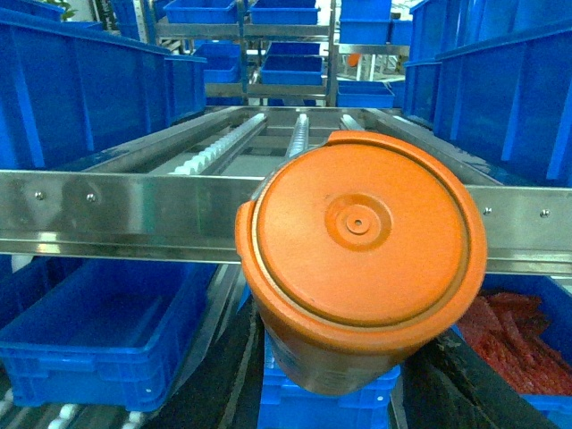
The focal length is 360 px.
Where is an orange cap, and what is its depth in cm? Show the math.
Pixel: (362, 241)
Opposite edges: (300, 155), (423, 343)
Size in the image = sqrt((423 - 300)^2 + (343 - 155)^2) = 225 px
True size: about 4.1 cm
Distance from the camera = focal length * true size / size in the image = 360 * 4.1 / 225 = 6.6 cm
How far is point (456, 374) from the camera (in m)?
0.070
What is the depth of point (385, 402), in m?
0.659
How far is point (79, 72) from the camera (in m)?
0.457
